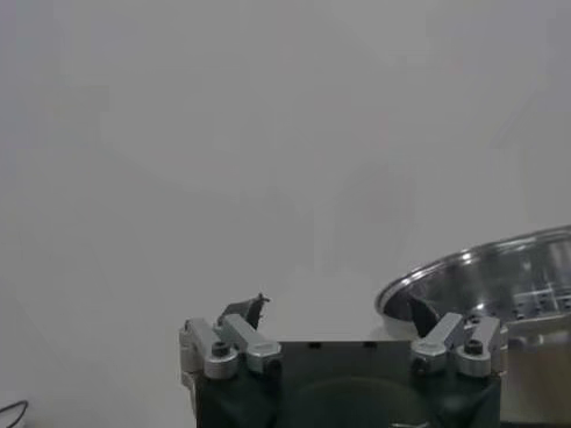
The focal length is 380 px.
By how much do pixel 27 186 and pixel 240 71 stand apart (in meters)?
0.376

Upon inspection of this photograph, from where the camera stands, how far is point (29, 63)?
1.942 feet

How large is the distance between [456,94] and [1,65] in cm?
70.2

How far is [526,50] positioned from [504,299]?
0.444m

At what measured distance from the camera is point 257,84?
2.003 ft

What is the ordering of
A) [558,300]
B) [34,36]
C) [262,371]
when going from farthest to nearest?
[34,36] > [558,300] > [262,371]

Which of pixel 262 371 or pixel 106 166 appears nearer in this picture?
pixel 262 371

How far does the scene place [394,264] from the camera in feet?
2.095

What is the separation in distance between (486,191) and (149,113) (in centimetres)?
56.5

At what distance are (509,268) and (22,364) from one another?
75.8 centimetres

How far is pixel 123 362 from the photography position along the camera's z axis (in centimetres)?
65.7

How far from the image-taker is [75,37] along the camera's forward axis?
0.588m

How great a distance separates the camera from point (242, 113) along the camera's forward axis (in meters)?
0.615

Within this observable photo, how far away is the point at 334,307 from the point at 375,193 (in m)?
0.207

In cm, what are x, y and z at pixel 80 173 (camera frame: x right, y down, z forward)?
(-31.8, -6.3, 62.2)

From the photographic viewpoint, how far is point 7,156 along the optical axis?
61.6 centimetres

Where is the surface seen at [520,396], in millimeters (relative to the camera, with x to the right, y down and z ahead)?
(148, 114, 227)

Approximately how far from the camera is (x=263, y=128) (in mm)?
619

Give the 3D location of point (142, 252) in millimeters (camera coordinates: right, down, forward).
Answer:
(-230, 63, 639)

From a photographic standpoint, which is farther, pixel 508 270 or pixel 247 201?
pixel 247 201

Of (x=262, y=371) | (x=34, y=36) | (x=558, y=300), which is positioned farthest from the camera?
(x=34, y=36)

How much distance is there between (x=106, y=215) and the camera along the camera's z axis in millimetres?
631

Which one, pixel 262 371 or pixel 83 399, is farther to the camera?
pixel 83 399
